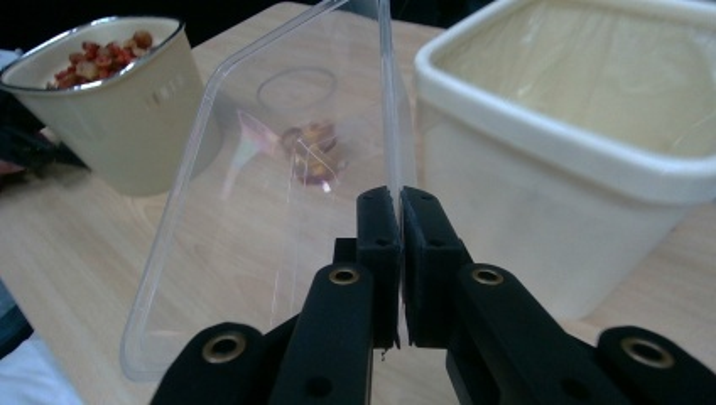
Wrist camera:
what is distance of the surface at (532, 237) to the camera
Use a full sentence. From where the picture was taken, the surface at (532, 237) is about 8.5 inches away.
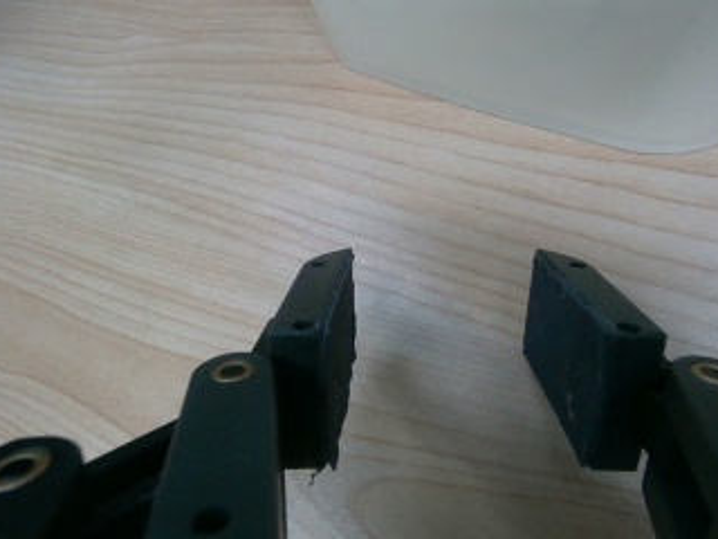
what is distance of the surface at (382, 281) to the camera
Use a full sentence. From where the picture was taken, the surface at (382, 281) is about 5.0 inches away.
